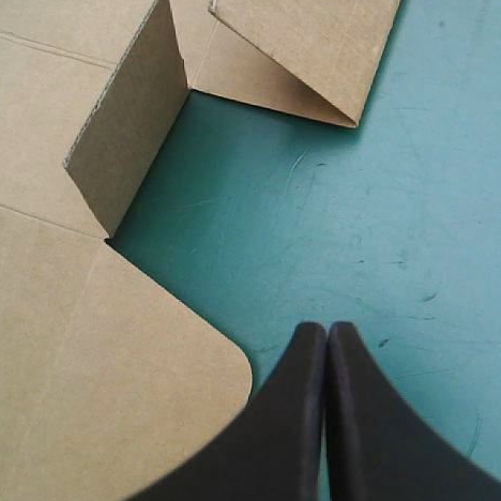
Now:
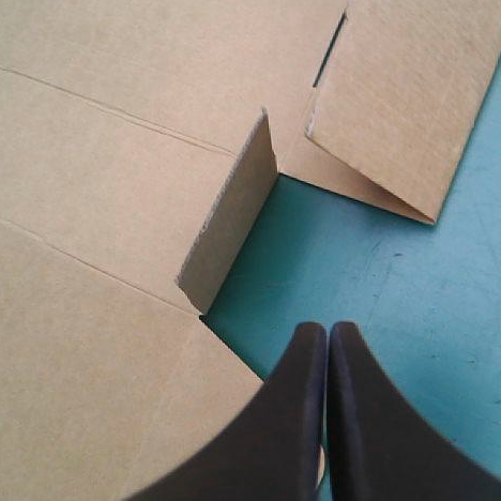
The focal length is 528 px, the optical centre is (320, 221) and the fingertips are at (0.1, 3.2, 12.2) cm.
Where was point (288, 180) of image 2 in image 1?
[201, 96]
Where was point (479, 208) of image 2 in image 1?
[401, 112]
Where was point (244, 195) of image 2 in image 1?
[147, 92]
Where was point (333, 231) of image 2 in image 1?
[252, 146]
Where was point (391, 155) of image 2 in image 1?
[307, 45]
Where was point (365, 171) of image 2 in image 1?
[279, 59]
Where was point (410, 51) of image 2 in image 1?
out of view
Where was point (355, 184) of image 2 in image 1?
[273, 91]
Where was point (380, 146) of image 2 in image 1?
[294, 33]
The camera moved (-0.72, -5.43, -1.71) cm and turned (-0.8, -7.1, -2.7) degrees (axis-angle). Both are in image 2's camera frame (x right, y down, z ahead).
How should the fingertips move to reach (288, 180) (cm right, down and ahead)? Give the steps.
In image 1: (201, 96)
Lens distortion: small
With the camera's turn undone = (201, 96) rotated by (0.8, 7.1, 2.7) degrees = (274, 87)
Shift in y = 87 - 180 = -93 px
Pixels from centre = 87 - 221 = -134 px
Depth = (focal length * move down - pixels from centre * move ahead) / shift = (528 * (-5.43) - (-134) * (-1.71)) / (-93) = (-2867.04 - 229.14) / (-93) = -3096.18 / (-93) = 33.3 cm
Right of the camera = (x - centre x) * depth / focal length = (288 - 320) * 33.3 / 528 = -2.0 cm
Down from the camera = (y - centre y) * depth / focal length = (180 - 221) * 33.3 / 528 = -2.6 cm
From the fingertips = (right, down, depth) - fingertips = (-2.0, -2.6, 33.3) - (0.1, 3.2, 12.2) = (-2.1, -5.8, 21.1) cm
Between the fingers? no
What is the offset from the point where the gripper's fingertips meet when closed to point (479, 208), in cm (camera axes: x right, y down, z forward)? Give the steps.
In image 1: (401, 112)
Lens distortion: small
With the camera's turn undone = (401, 112) rotated by (0.8, 7.1, 2.7) degrees = (475, 107)
Shift in y = 107 - 208 = -101 px
Pixels from centre = 107 - 221 = -114 px
Depth = (focal length * move down - pixels from centre * move ahead) / shift = (528 * (-5.43) - (-114) * (-1.71)) / (-101) = (-2867.04 - 194.94) / (-101) = -3061.98 / (-101) = 30.3 cm
Right of the camera = (x - centre x) * depth / focal length = (479 - 320) * 30.3 / 528 = 9.1 cm
Down from the camera = (y - centre y) * depth / focal length = (208 - 221) * 30.3 / 528 = -0.7 cm
From the fingertips = (right, down, depth) - fingertips = (9.1, -0.7, 30.3) - (0.1, 3.2, 12.2) = (9.0, -3.9, 18.1) cm
Between the fingers? no
